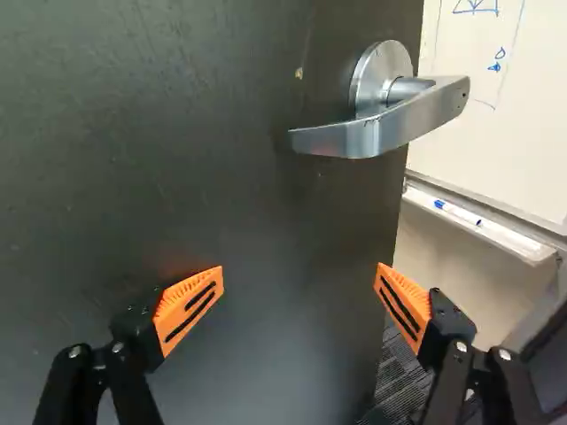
what depth is the whiteboard at (523, 115) at
No need to be exact.
Answer:
40 cm
what depth is the surface at (521, 154) at
No need to be exact.
Answer:
42 cm
what depth is the surface at (401, 380) at
No need to be exact.
Answer:
80 cm
what depth is the surface at (446, 150) at
No need to be exact.
Answer:
54 cm
what depth is the surface at (503, 67) at
No need to be exact.
Answer:
40 cm
what depth is the surface at (85, 396) at
No need to be exact.
Answer:
8 cm
